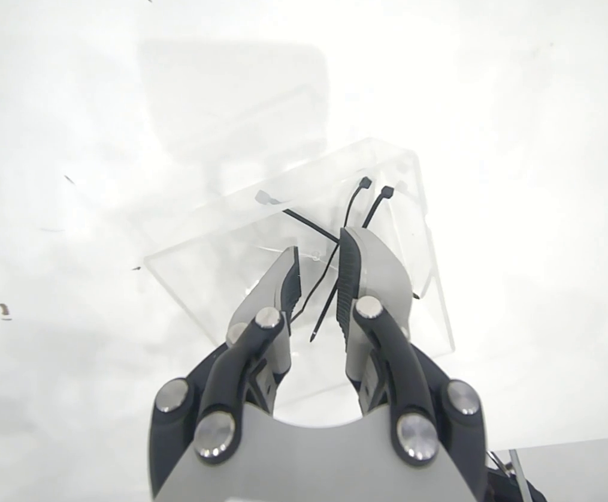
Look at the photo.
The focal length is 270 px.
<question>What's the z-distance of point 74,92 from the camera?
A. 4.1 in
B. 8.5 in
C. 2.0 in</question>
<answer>A. 4.1 in</answer>
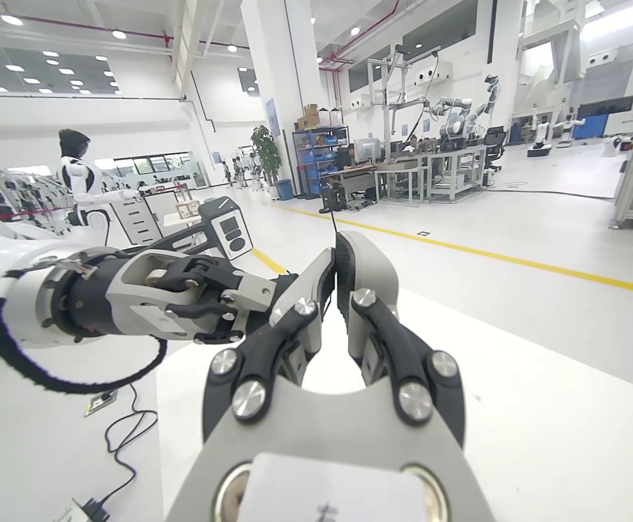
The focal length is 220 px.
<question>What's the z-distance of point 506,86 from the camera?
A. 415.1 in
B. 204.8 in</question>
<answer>B. 204.8 in</answer>
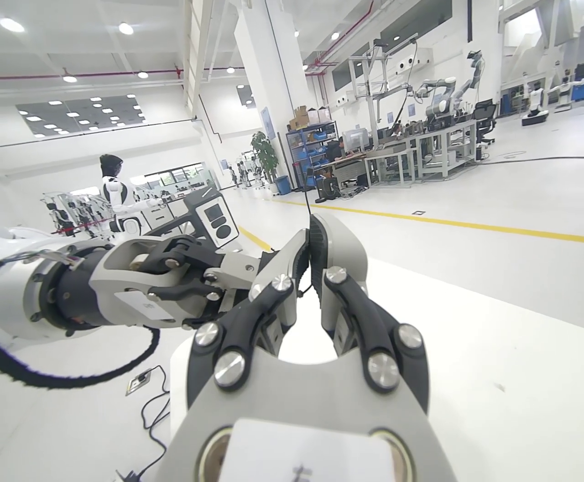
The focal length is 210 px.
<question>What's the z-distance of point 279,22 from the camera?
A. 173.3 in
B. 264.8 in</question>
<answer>A. 173.3 in</answer>
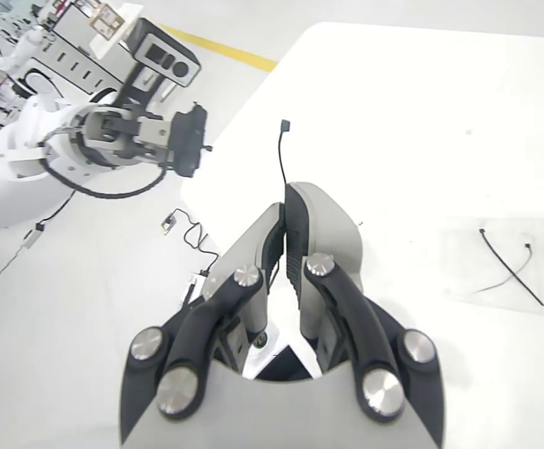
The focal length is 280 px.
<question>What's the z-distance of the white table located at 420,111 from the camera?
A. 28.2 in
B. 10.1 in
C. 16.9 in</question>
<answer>C. 16.9 in</answer>
